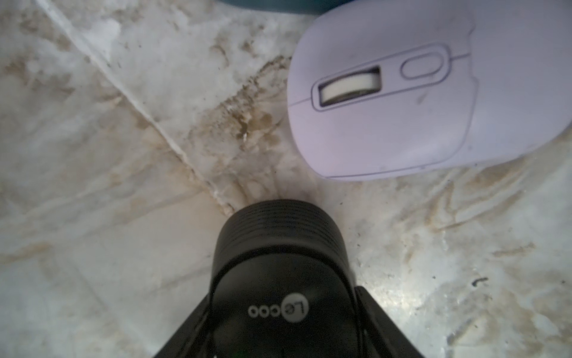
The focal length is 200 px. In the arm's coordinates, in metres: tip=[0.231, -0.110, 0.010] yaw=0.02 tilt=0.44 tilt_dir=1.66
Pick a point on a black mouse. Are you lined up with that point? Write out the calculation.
Black mouse: at (278, 263)
Spot straight below the gripper: (282, 300)
Error right in the image ≈ 0.000 m
Error up in the image ≈ 0.026 m
Image right, in the arm's axes = (cos(yaw), sin(yaw)) = (cos(0.02), sin(0.02)) = (1.000, 0.020)
Image up, in the arm's axes = (-sin(yaw), cos(yaw)) = (-0.020, 1.000)
Move = error right × image right + error up × image up = 0.000 × (1.000, 0.020) + 0.026 × (-0.020, 1.000) = (-0.001, 0.026) m
Target = tip + move = (0.231, -0.110) + (-0.001, 0.026) = (0.230, -0.084) m
Length of the move = √((-0.001)² + 0.026²) = 0.026 m
Lined up (within 0.02 m)? 0.026 ≥ 0.02, so no
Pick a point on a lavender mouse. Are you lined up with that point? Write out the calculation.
Lavender mouse: at (402, 93)
Spot straight below the gripper: (282, 300)
Error right in the image ≈ 0.037 m
Error up in the image ≈ 0.076 m
Image right, in the arm's axes = (cos(yaw), sin(yaw)) = (cos(0.02), sin(0.02)) = (1.000, 0.020)
Image up, in the arm's axes = (-sin(yaw), cos(yaw)) = (-0.020, 1.000)
Move = error right × image right + error up × image up = 0.037 × (1.000, 0.020) + 0.076 × (-0.020, 1.000) = (0.035, 0.077) m
Target = tip + move = (0.231, -0.110) + (0.035, 0.077) = (0.266, -0.033) m
Length of the move = √(0.035² + 0.077²) = 0.085 m
Lined up (within 0.02 m)? 0.085 ≥ 0.02, so no
